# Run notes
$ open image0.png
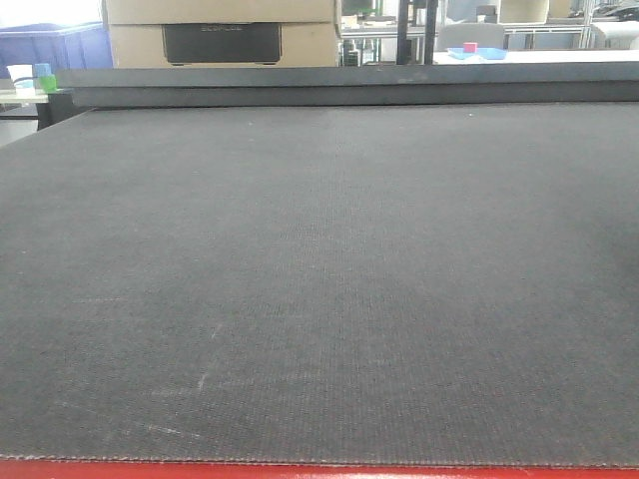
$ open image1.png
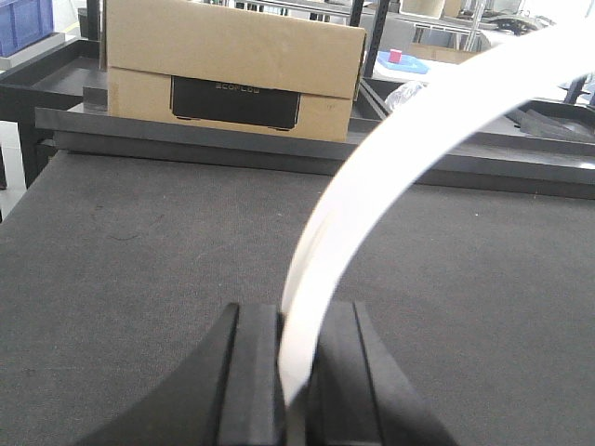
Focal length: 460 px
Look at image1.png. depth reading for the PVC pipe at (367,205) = 8.9 cm.
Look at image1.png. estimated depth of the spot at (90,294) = 55.7 cm.
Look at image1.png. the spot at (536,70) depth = 8.2 cm.
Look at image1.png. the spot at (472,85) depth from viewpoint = 8.5 cm.
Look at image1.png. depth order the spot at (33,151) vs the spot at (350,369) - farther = The spot at (33,151).
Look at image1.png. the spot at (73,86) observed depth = 138.5 cm.
